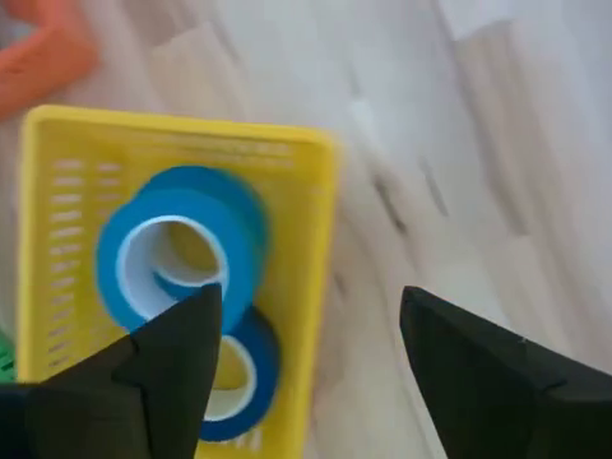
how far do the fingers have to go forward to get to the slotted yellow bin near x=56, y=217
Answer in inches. 2.3 in.
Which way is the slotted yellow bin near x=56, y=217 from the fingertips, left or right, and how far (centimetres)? 9.6 cm left.
